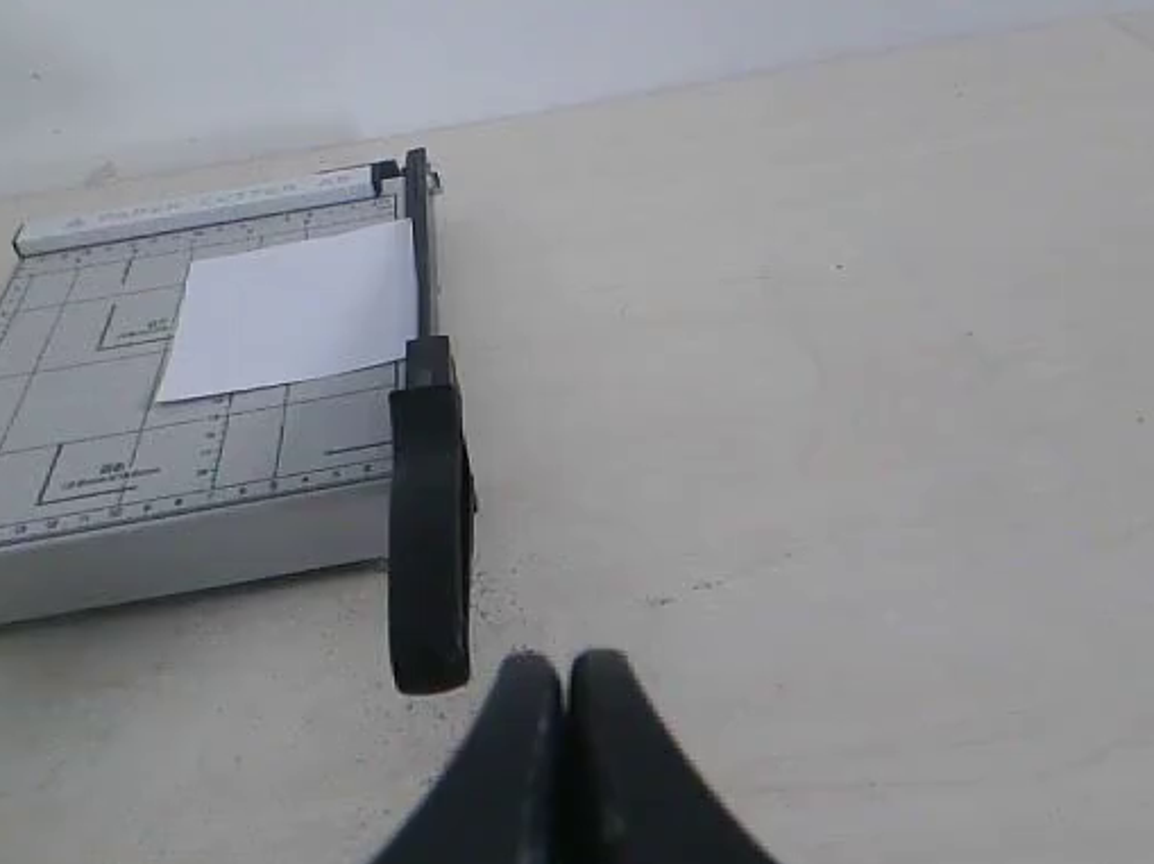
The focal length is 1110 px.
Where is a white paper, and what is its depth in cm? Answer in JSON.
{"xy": [314, 309], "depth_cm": 44.1}
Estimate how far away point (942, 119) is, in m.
0.579
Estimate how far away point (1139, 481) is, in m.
0.360
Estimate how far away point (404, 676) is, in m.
0.238
